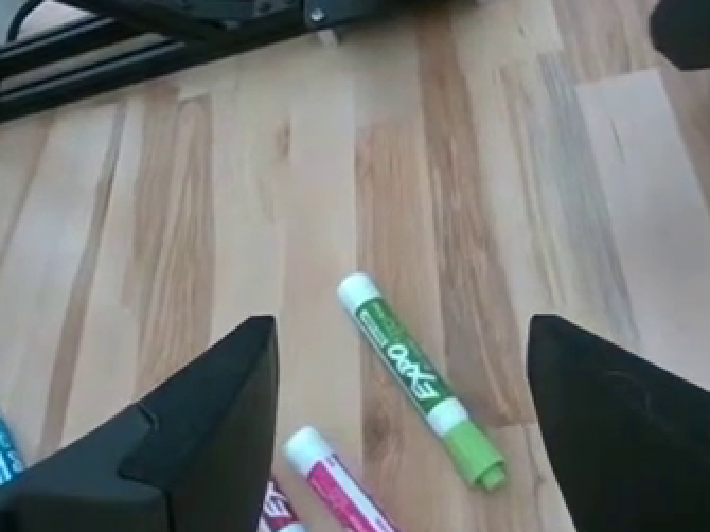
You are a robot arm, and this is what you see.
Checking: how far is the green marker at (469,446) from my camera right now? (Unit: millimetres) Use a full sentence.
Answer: The green marker at (469,446) is at a depth of 291 millimetres.
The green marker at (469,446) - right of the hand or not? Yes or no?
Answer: yes
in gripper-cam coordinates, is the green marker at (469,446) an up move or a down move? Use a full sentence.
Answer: As shown by the wrist cam, the gripper reaches the green marker at (469,446) in aim by moving down.
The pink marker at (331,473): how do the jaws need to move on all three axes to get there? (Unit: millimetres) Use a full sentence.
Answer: The TCP reaches the pink marker at (331,473) after a tool-frame translation of 13 millimetres left, 159 millimetres down and 152 millimetres forward.
